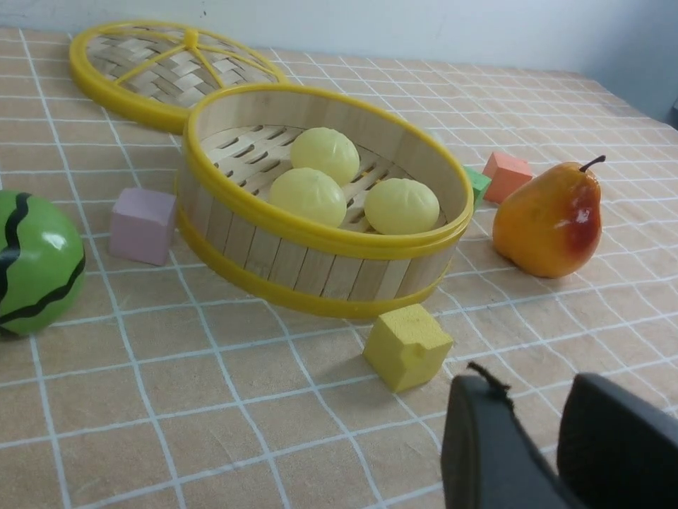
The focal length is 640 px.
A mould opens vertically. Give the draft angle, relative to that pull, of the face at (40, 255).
about 43°
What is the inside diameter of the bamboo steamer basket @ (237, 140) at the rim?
about 210 millimetres
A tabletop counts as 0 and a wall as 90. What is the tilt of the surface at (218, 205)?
about 86°
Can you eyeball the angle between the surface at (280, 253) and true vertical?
about 2°
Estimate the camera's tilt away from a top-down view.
about 56°
